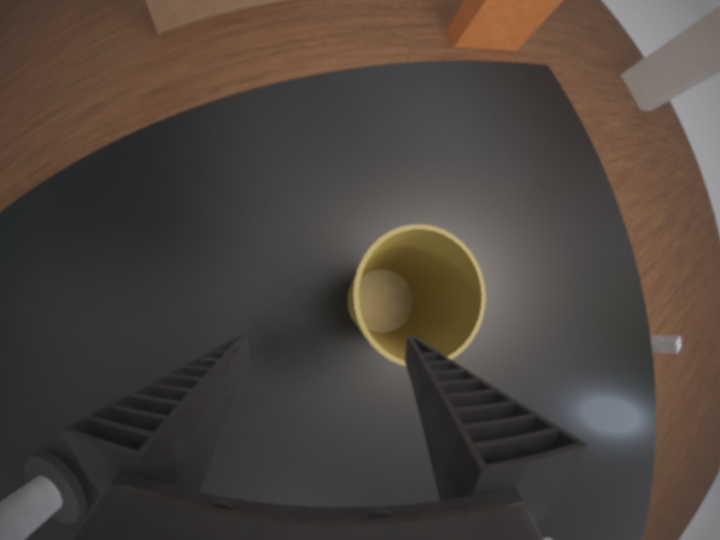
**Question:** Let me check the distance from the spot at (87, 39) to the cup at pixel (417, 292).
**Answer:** 205.0 cm

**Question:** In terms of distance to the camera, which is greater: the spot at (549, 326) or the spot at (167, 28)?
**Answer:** the spot at (167, 28)

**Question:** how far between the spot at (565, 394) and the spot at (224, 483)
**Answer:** 40.5 cm

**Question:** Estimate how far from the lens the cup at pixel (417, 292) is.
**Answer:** 28.5 cm

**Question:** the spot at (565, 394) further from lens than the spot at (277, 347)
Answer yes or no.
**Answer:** yes

